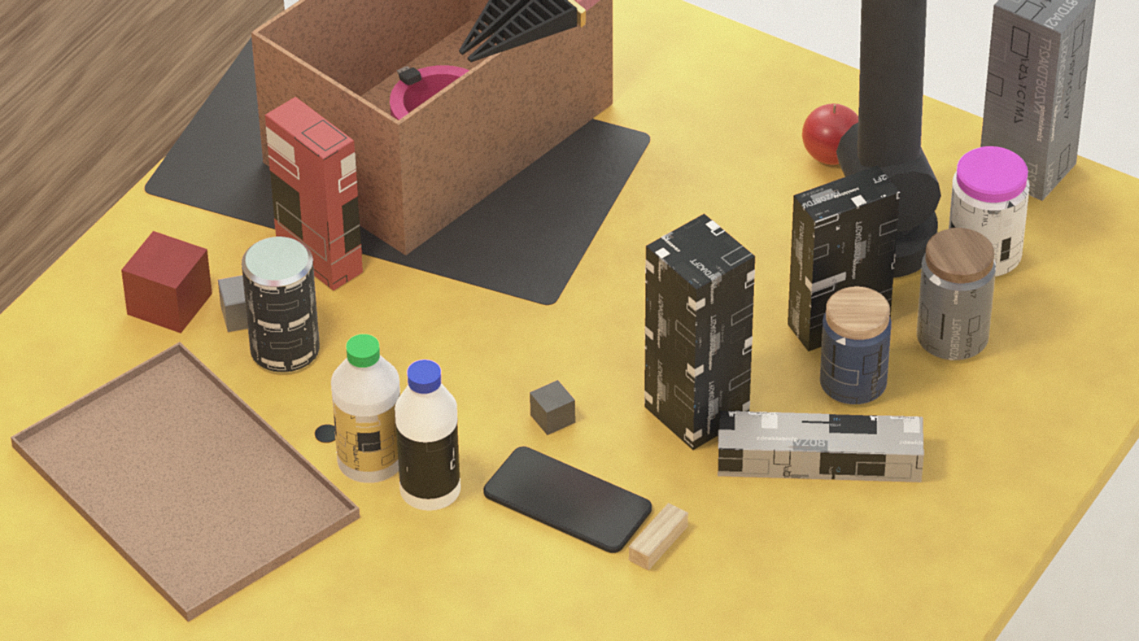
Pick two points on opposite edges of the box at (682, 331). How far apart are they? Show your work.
True size ≈ 9.7 cm
Opposite edges: (645, 331), (752, 332)
Size in pixels = √((752 - 645)² + (332 - 331)²) = 107 px
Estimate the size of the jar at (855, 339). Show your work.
True size ≈ 11.2 cm
Opposite edges: (852, 404), (859, 287)
Size in pixels = √((859 - 852)² + (404 - 287)²) = 117 px
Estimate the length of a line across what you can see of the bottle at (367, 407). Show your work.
True size ≈ 5.5 cm
Opposite edges: (333, 410), (394, 406)
Size in pixels = √((394 - 333)² + (410 - 406)²) = 61 px
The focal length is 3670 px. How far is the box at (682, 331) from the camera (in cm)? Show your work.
Depth = focal length × true size / size in pixels = 3670 × 9.7 / 107 = 332.7 cm
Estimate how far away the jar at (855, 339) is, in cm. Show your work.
Depth = focal length × true size / size in pixels = 3670 × 11.2 / 117 = 351.3 cm
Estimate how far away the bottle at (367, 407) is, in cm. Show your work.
Depth = focal length × true size / size in pixels = 3670 × 5.5 / 61 = 330.9 cm
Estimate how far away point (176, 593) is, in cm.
326.0
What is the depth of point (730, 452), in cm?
333.5
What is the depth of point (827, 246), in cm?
338.3
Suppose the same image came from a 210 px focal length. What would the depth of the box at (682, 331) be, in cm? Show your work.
Depth = focal length × true size / size in pixels = 210 × 9.7 / 107 = 19.0 cm
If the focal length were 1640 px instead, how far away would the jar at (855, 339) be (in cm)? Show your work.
Depth = focal length × true size / size in pixels = 1640 × 11.2 / 117 = 157.0 cm
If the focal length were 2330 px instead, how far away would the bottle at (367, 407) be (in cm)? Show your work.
Depth = focal length × true size / size in pixels = 2330 × 5.5 / 61 = 210.1 cm
